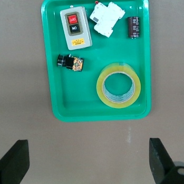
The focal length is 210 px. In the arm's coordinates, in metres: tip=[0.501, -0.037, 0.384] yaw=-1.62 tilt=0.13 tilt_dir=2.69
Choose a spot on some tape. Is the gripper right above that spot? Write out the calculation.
Tape: pixel (118, 85)
Spot straight below the gripper: (106, 58)
Gap right in the picture ≈ 0.032 m
Gap up in the picture ≈ -0.074 m
Picture right, in the arm's axes = (cos(yaw), sin(yaw)) = (cos(-1.62), sin(-1.62)) = (-0.049, -0.999)
Picture up, in the arm's axes = (-sin(yaw), cos(yaw)) = (0.999, -0.049)
Move = gap right × picture right + gap up × picture up = 0.032 × (-0.049, -0.999) + (-0.074) × (0.999, -0.049) = (-0.075, -0.028) m
Target = tip + move = (0.501, -0.037) + (-0.075, -0.028) = (0.426, -0.065) m
Distance to move = √((-0.075)² + (-0.028)²) = 0.080 m
Lined up (within 0.02 m)? 0.080 ≥ 0.02, so no
